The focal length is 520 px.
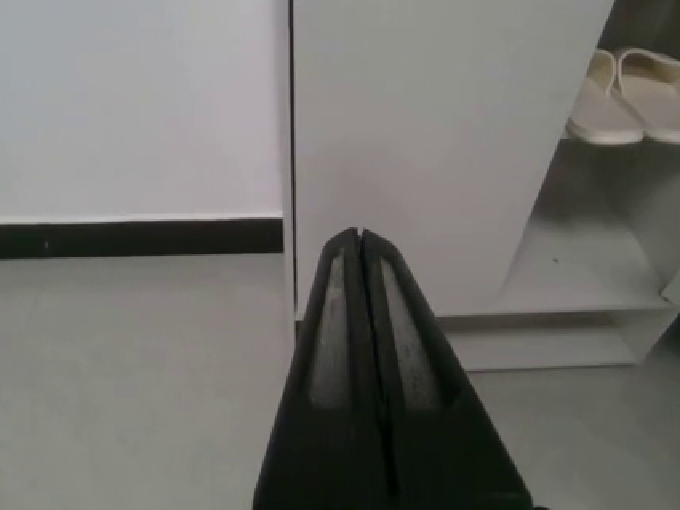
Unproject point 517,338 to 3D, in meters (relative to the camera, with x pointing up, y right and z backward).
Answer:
(-0.106, 0.224, -0.665)

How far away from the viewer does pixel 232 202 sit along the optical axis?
0.69m

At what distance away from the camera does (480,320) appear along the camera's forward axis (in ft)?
2.15

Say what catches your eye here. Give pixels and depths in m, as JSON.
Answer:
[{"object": "cabinet", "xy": [448, 120], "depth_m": 0.385}]

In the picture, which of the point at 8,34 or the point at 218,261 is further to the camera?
the point at 218,261

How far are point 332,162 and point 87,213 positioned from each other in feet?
1.41

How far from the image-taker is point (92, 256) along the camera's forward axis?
70.9 cm

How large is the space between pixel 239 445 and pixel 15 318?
343 mm

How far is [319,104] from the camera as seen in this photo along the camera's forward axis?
36.4 centimetres

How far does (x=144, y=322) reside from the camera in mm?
651

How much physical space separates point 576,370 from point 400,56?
49.3 centimetres

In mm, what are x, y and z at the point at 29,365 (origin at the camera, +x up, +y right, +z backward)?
(-133, -376, -601)

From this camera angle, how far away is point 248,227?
28.16 inches

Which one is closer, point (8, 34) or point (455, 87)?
point (455, 87)

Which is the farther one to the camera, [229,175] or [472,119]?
[229,175]

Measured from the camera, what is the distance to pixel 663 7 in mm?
568

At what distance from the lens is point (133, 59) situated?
554mm

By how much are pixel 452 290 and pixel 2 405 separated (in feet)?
1.70
